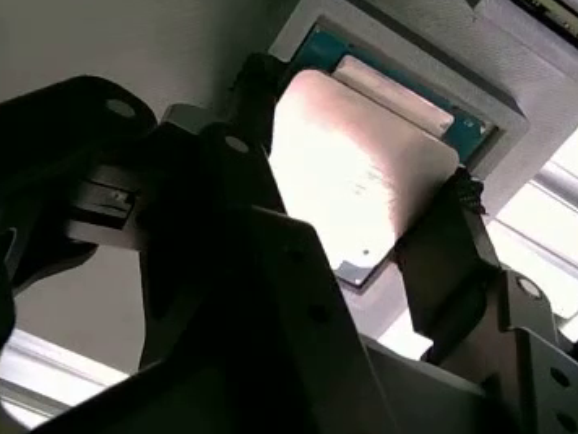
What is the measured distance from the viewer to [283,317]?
0.249 feet

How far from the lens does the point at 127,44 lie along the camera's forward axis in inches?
5.73

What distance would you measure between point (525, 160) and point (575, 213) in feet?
0.097

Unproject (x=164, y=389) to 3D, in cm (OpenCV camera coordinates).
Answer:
(-1.4, 1.9, 7.2)

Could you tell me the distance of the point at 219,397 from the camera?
2.88 inches

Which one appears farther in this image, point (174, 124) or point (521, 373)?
point (174, 124)

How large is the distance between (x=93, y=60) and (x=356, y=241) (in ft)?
0.242

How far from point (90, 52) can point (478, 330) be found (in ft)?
0.338

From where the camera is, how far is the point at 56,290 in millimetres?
186

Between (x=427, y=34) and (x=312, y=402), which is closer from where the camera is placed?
(x=312, y=402)

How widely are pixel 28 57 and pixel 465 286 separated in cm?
10.9

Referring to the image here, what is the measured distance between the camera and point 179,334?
3.77 inches

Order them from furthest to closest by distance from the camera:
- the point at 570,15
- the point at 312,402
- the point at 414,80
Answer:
the point at 414,80
the point at 570,15
the point at 312,402

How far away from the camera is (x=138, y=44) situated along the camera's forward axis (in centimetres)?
14.5

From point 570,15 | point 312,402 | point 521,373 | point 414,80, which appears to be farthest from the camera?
point 414,80

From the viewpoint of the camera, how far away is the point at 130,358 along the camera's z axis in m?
0.202

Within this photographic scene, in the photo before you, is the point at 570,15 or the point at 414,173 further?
the point at 414,173

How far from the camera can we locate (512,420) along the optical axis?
0.083 meters

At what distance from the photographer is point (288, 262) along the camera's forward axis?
0.086 metres

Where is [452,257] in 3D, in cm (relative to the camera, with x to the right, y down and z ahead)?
(3.4, 0.8, 13.4)

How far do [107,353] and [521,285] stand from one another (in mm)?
133

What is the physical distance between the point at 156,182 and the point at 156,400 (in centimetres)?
4.7

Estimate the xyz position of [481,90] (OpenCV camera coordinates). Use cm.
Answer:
(4.2, -2.7, 13.8)
